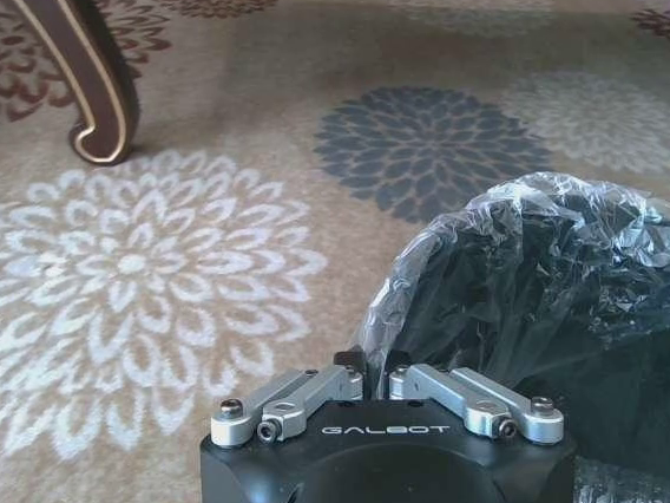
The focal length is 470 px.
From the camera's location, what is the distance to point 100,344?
487 mm

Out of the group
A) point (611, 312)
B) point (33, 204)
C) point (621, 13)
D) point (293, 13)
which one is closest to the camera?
point (611, 312)

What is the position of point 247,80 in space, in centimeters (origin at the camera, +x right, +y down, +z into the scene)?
(-16.1, -31.4, 86.1)

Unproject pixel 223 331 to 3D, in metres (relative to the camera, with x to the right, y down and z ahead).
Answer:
(-0.119, 0.086, 0.504)

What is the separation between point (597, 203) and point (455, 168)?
1.661ft

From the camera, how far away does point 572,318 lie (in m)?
0.23

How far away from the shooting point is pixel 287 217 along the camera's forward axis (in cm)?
62.5

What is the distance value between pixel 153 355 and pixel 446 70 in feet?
2.51

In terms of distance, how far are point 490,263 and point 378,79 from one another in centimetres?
74.1

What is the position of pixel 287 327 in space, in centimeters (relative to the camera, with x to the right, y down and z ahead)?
(-5.2, 8.3, 51.0)

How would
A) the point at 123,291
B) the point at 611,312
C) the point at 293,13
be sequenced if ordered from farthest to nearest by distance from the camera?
the point at 293,13
the point at 123,291
the point at 611,312

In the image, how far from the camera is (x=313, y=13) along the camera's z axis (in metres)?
1.08

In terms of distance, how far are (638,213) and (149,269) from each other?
19.68 inches

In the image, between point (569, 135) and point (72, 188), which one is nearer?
point (72, 188)

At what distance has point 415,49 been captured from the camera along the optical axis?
3.231 feet

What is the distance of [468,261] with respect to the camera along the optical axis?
0.727 feet

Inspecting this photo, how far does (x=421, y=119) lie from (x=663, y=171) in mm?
396

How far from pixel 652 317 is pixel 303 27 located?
0.99 metres

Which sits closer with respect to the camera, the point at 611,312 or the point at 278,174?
the point at 611,312

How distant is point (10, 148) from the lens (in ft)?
2.29

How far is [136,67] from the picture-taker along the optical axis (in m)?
0.88

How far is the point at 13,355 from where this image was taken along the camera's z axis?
47.4 cm
